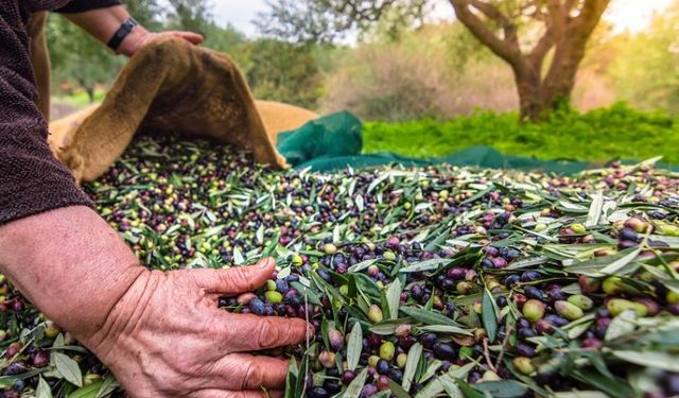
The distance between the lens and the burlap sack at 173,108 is 1.69 meters.
